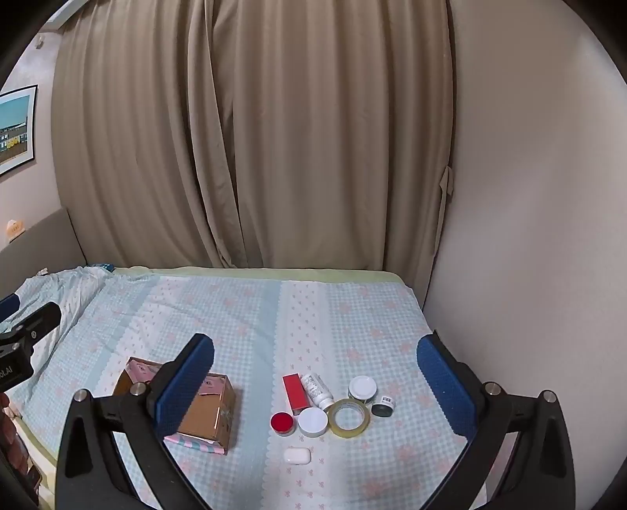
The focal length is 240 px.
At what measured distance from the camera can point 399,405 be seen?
499 millimetres

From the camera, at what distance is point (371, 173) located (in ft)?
2.78

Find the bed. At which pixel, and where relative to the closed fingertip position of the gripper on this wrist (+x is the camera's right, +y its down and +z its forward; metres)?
[243,314], offset (-0.240, 0.122, 0.651)

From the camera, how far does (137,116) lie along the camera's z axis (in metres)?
0.68

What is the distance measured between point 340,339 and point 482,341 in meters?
0.47

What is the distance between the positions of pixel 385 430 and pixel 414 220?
32.07 inches

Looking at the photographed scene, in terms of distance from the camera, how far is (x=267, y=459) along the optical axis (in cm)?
39.2

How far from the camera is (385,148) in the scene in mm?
783

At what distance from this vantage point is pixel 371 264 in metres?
1.05

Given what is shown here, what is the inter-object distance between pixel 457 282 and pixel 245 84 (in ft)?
3.54

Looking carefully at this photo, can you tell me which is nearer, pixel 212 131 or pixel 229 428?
pixel 229 428

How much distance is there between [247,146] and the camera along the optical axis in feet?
2.67

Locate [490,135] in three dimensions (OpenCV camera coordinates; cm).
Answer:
(55.9, -41.7, 52.9)

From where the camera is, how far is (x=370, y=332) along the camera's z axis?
71.5 cm

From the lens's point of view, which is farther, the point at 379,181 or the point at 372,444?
the point at 379,181

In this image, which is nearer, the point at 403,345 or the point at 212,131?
the point at 403,345

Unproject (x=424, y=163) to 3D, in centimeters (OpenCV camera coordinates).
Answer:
(44.3, -42.1, 84.2)

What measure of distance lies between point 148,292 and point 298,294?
64.3 centimetres
